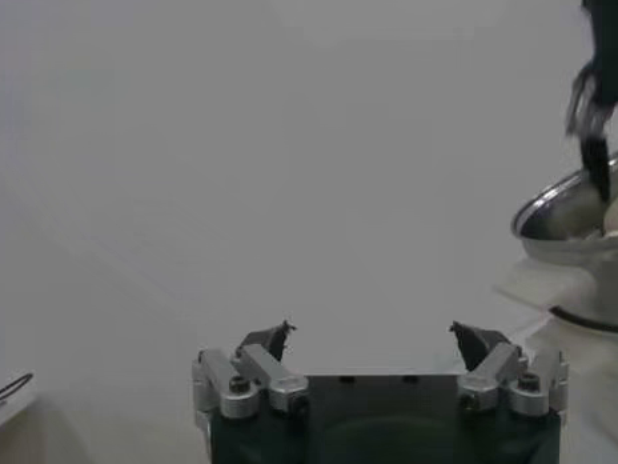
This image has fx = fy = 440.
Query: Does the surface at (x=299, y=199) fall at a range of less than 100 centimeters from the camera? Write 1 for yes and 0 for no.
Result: 1
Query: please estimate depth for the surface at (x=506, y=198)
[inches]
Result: Approximately 25.2 inches.
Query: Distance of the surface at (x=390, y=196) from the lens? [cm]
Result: Around 63.9 centimeters.
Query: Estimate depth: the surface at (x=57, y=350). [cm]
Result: Looks like 67.5 centimeters.
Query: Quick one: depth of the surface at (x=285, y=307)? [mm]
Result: It's about 664 millimeters away.
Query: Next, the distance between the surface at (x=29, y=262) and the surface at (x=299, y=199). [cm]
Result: Around 39.2 centimeters.
